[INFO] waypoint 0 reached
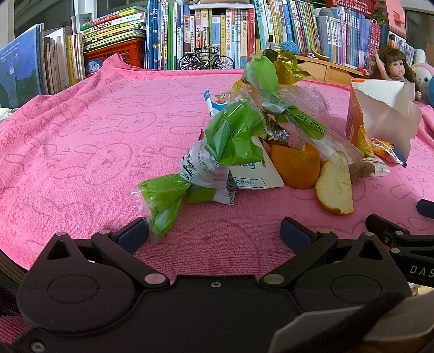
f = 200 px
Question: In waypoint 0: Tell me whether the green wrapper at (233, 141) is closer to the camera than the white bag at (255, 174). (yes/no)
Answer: yes

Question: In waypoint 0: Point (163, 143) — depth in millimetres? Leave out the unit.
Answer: 242

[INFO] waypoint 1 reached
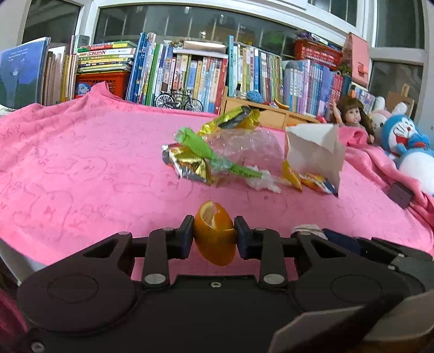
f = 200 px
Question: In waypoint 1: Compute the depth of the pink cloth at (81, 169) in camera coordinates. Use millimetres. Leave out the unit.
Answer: 259

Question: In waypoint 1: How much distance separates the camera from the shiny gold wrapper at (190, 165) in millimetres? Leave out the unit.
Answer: 289

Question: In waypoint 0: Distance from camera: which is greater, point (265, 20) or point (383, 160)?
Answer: point (265, 20)

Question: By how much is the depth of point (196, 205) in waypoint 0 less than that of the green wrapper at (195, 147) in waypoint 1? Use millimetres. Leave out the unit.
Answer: 117

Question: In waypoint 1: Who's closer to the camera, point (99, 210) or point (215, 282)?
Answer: point (215, 282)

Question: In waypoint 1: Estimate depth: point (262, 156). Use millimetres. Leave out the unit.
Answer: 328

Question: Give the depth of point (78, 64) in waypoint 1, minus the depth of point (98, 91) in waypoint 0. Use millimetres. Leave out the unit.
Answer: 167

